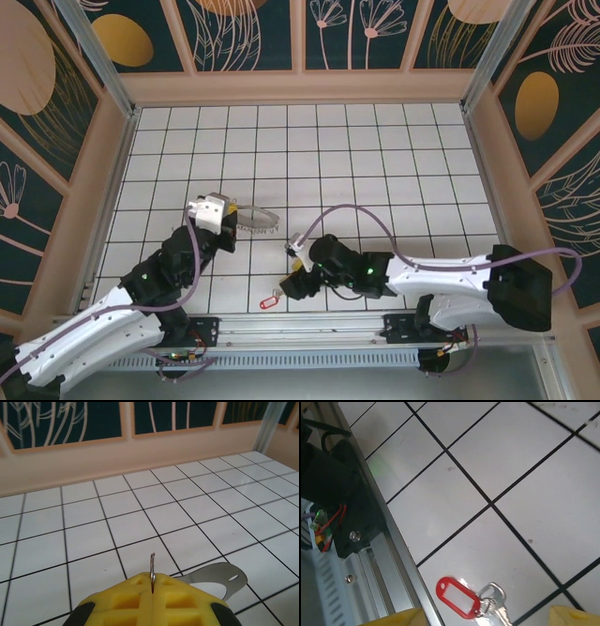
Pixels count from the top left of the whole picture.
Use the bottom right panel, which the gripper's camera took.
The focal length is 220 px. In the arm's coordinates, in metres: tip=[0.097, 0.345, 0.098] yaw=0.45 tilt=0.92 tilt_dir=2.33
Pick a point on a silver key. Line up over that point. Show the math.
Silver key: at (505, 621)
Spot straight below the gripper: (529, 623)
Offset right in the picture ~ -0.019 m
Offset up in the picture ~ 0.002 m
Picture right, in the arm's axes = (cos(yaw), sin(yaw)) = (cos(0.45), sin(0.45)) = (0.900, 0.435)
Picture up, in the arm's axes = (-sin(yaw), cos(yaw)) = (-0.435, 0.900)
Move = offset right * picture right + offset up * picture up = -0.019 * (0.900, 0.435) + 0.002 * (-0.435, 0.900) = (-0.018, -0.006) m
Goal = tip + move = (0.097, 0.345) + (-0.018, -0.006) = (0.079, 0.339) m
Distance to move = sqrt((-0.018)**2 + (-0.006)**2) = 0.019 m
Lined up before moving (within 0.02 m)? 0.019 < 0.02, so yes
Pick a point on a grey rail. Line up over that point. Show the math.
Grey rail: at (391, 574)
Spot straight below the gripper: (529, 623)
Offset right in the picture ~ -0.141 m
Offset up in the picture ~ 0.050 m
Picture right, in the arm's axes = (cos(yaw), sin(yaw)) = (cos(0.45), sin(0.45)) = (0.900, 0.435)
Picture up, in the arm's axes = (-sin(yaw), cos(yaw)) = (-0.435, 0.900)
Move = offset right * picture right + offset up * picture up = -0.141 * (0.900, 0.435) + 0.050 * (-0.435, 0.900) = (-0.149, -0.016) m
Goal = tip + move = (0.097, 0.345) + (-0.149, -0.016) = (-0.052, 0.329) m
Distance to move = sqrt((-0.149)**2 + (-0.016)**2) = 0.150 m
Lined up before moving (within 0.02 m)? 0.150 >= 0.02, so no
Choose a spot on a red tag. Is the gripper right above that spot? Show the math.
Red tag: at (458, 597)
Spot straight below the gripper: (529, 623)
Offset right in the picture ~ -0.060 m
Offset up in the picture ~ 0.022 m
Picture right, in the arm's axes = (cos(yaw), sin(yaw)) = (cos(0.45), sin(0.45)) = (0.900, 0.435)
Picture up, in the arm's axes = (-sin(yaw), cos(yaw)) = (-0.435, 0.900)
Move = offset right * picture right + offset up * picture up = -0.060 * (0.900, 0.435) + 0.022 * (-0.435, 0.900) = (-0.064, -0.006) m
Goal = tip + move = (0.097, 0.345) + (-0.064, -0.006) = (0.033, 0.339) m
Distance to move = sqrt((-0.064)**2 + (-0.006)**2) = 0.064 m
Lined up (within 0.02 m)? 0.064 >= 0.02, so no
